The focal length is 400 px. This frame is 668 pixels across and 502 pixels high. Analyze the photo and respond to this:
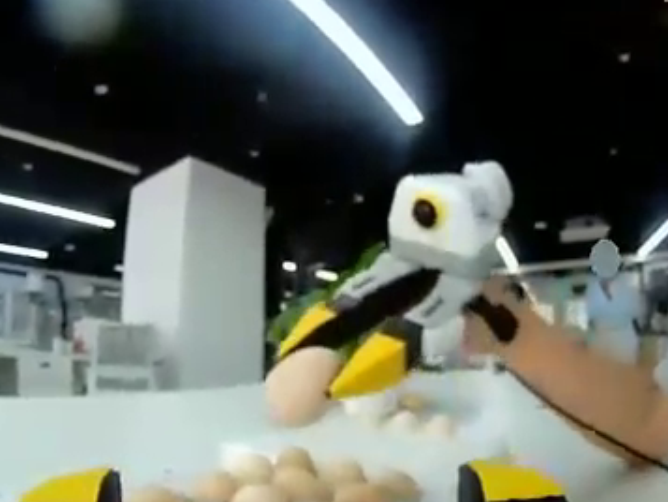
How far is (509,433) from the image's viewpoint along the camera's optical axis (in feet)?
1.80

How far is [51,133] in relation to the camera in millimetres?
3001

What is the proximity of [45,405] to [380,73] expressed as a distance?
2.57 metres

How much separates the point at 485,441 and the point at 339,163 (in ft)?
13.21

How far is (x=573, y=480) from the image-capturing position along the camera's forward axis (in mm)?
313

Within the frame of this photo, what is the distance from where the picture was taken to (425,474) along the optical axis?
31.9 cm

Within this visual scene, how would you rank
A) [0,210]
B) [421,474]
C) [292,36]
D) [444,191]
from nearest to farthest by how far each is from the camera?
1. [444,191]
2. [421,474]
3. [292,36]
4. [0,210]

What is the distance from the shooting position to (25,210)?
4.32 metres

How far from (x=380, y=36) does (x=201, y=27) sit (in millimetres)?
1248

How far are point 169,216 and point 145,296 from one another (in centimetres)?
83.6

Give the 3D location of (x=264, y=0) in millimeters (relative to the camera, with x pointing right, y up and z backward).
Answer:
(-391, 1639, -2209)

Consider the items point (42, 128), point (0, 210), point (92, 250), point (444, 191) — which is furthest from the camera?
point (92, 250)

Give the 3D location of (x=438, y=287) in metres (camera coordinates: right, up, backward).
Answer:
(0.073, -0.024, -0.272)

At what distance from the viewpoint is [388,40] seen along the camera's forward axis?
2599mm

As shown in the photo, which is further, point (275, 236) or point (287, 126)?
point (275, 236)

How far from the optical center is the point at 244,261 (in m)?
3.94

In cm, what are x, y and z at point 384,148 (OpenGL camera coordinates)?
(53.8, 105.9, -404.7)

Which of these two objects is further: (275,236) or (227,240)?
(275,236)

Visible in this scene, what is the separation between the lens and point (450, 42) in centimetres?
261.0

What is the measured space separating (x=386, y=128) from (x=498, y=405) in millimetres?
3265

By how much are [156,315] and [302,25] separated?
278.5cm

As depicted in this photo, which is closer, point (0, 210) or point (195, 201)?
point (195, 201)

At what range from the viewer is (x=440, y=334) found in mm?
242
